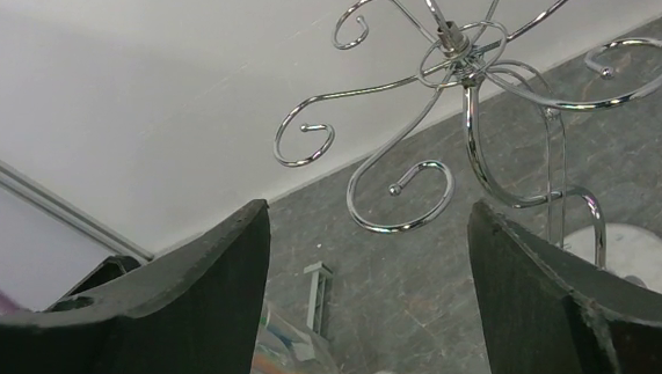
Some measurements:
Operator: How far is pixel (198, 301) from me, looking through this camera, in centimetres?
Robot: 9.1 cm.
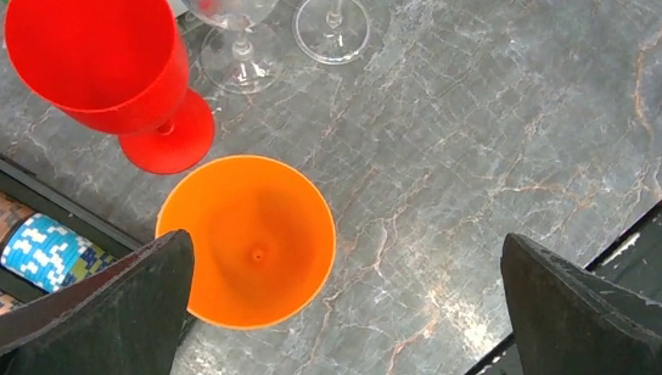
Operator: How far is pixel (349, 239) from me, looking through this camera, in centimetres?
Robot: 42.1 cm.
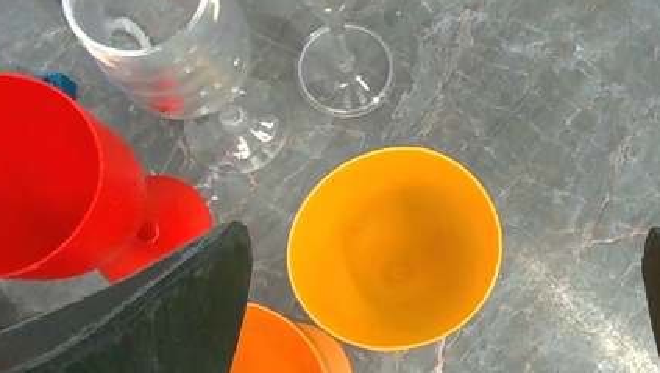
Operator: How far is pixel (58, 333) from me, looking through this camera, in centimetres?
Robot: 9.9 cm.
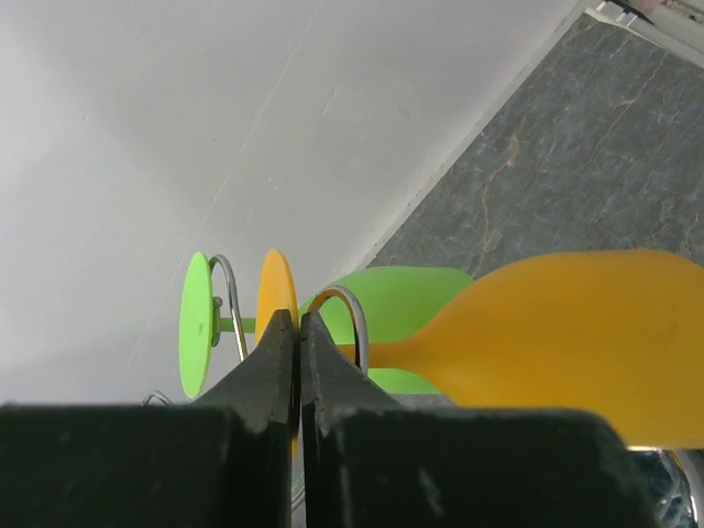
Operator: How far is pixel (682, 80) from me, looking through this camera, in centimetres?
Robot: 41.2 cm.
